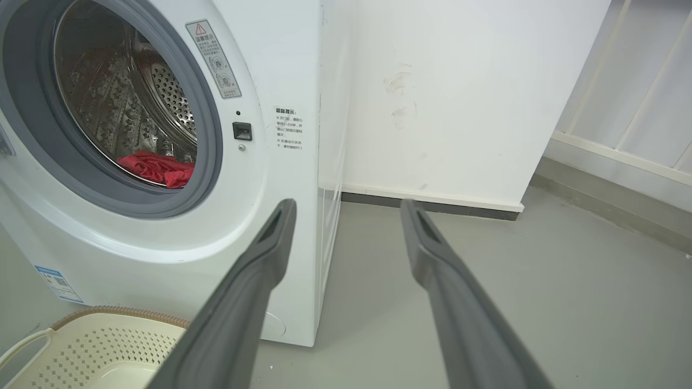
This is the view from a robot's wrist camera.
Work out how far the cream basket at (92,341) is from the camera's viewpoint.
478 millimeters.

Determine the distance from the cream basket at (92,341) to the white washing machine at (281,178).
518 millimeters.

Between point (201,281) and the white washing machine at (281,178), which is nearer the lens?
The white washing machine at (281,178).

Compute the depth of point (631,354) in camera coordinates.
597 millimeters.

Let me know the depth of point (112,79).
622 millimeters.

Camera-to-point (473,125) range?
886 millimeters.

